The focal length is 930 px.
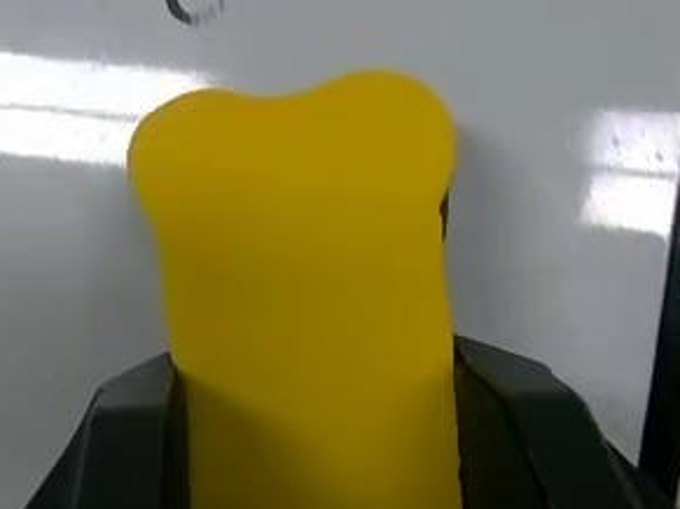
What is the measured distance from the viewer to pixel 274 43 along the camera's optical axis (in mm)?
120

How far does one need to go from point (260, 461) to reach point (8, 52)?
67mm

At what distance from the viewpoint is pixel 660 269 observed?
118mm

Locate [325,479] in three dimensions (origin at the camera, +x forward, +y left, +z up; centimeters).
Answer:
(9.0, 0.1, -2.2)

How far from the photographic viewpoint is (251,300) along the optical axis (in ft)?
0.301

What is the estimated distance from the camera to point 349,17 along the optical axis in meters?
0.120

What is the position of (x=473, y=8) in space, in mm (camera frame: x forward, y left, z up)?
(119, -16, 31)

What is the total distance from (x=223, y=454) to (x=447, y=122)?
4.1cm

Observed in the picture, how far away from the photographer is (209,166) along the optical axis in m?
0.094

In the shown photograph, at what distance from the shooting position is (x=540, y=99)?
0.390 feet

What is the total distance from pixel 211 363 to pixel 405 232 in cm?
2.3

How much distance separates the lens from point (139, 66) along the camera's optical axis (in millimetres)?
120

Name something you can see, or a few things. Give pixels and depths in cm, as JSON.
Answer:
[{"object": "eraser", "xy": [309, 416], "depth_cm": 9.1}]

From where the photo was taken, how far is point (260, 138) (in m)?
0.096
